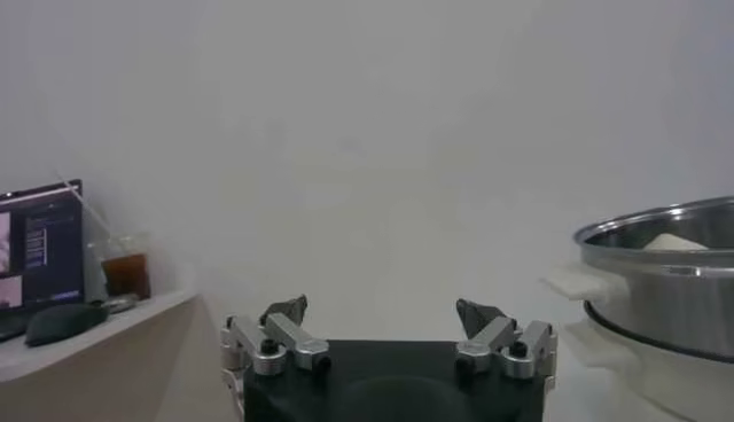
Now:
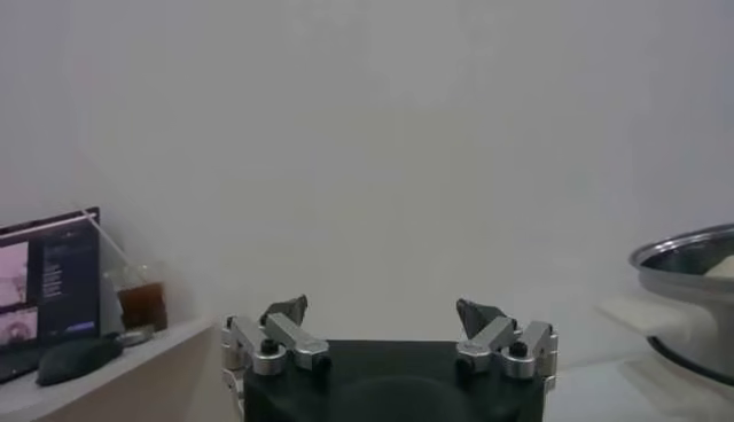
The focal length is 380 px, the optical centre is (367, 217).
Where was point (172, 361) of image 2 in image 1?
[156, 329]
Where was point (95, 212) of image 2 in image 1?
[78, 184]
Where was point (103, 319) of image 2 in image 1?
[88, 287]
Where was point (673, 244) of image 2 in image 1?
[615, 224]
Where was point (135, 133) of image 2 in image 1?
[117, 106]
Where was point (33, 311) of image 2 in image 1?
[17, 280]
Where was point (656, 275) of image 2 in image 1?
[595, 250]
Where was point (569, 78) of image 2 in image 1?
[540, 65]
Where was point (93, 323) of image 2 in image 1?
[77, 292]
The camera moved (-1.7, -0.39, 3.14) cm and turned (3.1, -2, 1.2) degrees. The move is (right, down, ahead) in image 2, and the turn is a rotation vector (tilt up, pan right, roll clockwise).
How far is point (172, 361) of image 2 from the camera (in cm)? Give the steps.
Same point in image 1: (156, 329)
Lens distortion: small
Without the rotation = (156, 329) rotated by (-3.1, 2, -1.2) degrees = (172, 354)
Parallax in y = 354 - 361 = -7 px, too small to triangulate
Depth ≈ 71.3 cm
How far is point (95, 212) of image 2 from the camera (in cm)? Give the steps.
Same point in image 1: (78, 184)
Lens distortion: small
Without the rotation = (78, 184) rotated by (-3.1, 2, -1.2) degrees = (99, 211)
Parallax in x = 99 - 95 = 4 px, too small to triangulate
Depth ≈ 72.0 cm
